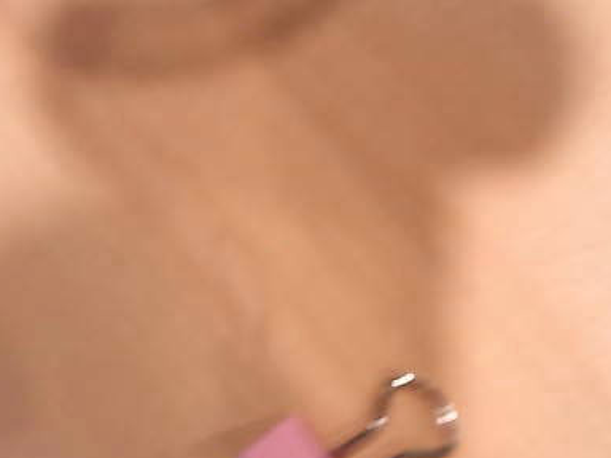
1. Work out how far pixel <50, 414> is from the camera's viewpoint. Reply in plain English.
The distance between the lens and pixel <50, 414> is 132 mm.
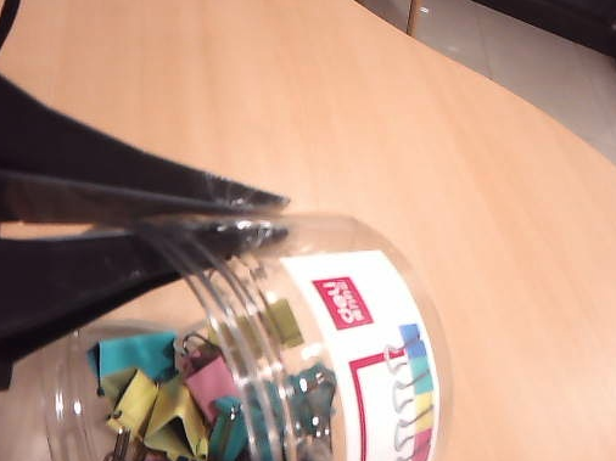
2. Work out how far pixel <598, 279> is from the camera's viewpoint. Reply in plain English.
The distance between the lens and pixel <598, 279> is 515 mm.
